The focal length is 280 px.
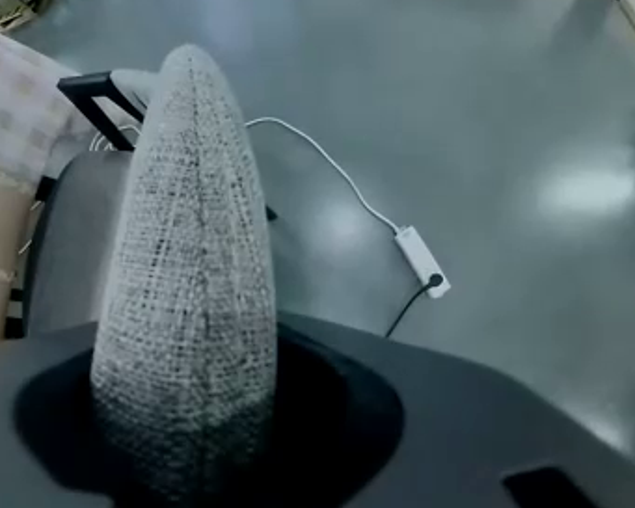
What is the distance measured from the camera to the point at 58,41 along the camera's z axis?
0.93 m

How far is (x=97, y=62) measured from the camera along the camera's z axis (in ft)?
3.01

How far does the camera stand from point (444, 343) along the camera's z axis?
82.9 centimetres

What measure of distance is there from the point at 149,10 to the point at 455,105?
62.27 inches

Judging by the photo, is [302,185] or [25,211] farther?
[302,185]

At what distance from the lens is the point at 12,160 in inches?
10.10

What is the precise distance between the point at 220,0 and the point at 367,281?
140.2 cm

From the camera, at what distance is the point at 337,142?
0.88 m

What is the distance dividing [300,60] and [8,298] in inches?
44.81

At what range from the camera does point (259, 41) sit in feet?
3.02

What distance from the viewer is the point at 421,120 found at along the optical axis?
89.5 centimetres

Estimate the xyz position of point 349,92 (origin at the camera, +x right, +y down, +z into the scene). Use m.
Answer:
(0.140, -0.543, 0.898)

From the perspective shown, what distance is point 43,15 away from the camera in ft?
3.15

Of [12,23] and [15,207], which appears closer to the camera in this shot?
[15,207]

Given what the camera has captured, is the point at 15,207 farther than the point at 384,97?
No

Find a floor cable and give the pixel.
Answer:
(345, 183)

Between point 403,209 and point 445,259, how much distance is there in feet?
0.62

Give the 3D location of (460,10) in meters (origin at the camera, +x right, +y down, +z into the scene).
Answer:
(0.720, -0.964, 0.957)
